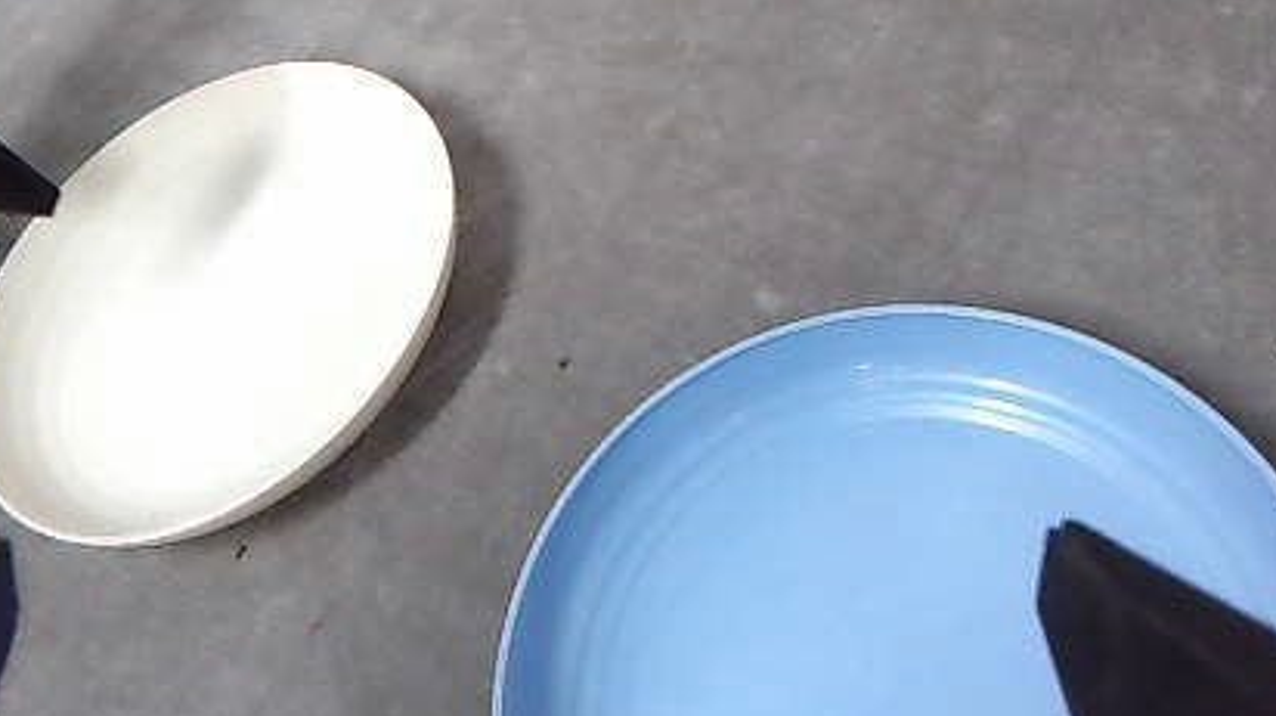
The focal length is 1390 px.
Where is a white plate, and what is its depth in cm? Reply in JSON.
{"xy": [230, 286], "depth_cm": 52.1}
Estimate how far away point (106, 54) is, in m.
0.644
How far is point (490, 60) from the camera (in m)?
0.540
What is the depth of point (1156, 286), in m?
0.382
